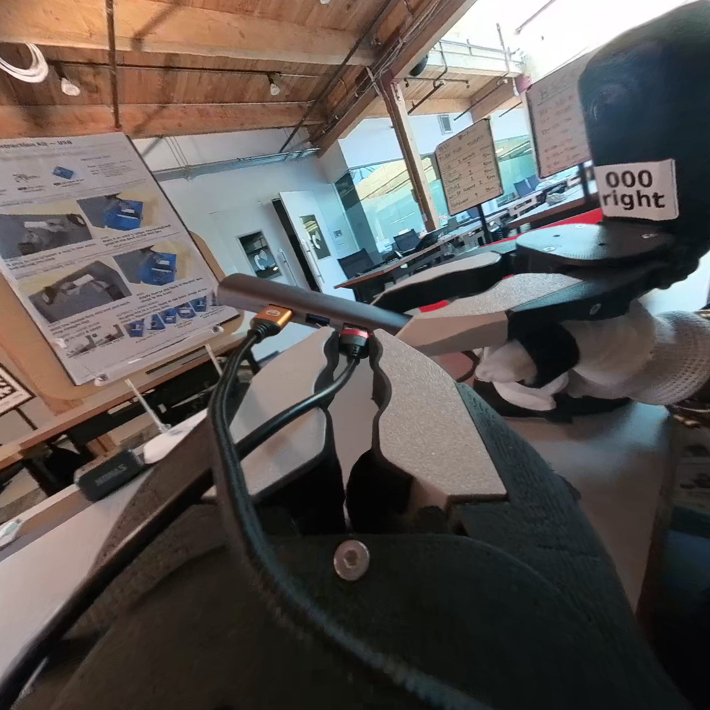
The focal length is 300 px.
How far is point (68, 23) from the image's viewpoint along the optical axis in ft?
7.138

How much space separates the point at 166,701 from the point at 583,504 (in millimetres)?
206

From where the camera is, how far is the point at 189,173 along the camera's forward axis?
13.871ft

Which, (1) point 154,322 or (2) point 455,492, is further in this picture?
(1) point 154,322

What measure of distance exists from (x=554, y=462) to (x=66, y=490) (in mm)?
776

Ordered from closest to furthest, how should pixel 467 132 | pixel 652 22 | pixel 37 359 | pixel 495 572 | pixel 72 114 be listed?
pixel 495 572 < pixel 652 22 < pixel 37 359 < pixel 467 132 < pixel 72 114

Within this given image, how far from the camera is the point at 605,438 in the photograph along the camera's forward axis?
0.203 meters

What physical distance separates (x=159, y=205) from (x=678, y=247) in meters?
0.751

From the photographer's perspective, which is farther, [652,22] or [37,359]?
[37,359]

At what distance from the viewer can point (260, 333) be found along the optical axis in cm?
13.0

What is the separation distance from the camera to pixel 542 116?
1123 millimetres

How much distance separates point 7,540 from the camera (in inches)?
17.38

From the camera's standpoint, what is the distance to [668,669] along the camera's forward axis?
0.347 ft

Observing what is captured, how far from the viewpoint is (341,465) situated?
0.950 ft

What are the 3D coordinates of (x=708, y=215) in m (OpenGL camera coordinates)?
(0.166, 0.066, -0.140)

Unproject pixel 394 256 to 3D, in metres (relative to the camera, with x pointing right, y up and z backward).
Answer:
(0.397, 0.983, -2.971)

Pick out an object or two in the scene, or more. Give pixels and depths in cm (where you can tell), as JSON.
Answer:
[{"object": "red plug", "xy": [355, 332], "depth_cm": 14.3}, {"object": "orange plug", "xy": [273, 315], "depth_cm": 14.1}, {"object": "black cables", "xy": [220, 424]}, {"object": "grey USB hub", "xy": [307, 303], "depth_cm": 14.7}]

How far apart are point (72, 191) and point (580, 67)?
1.515 metres
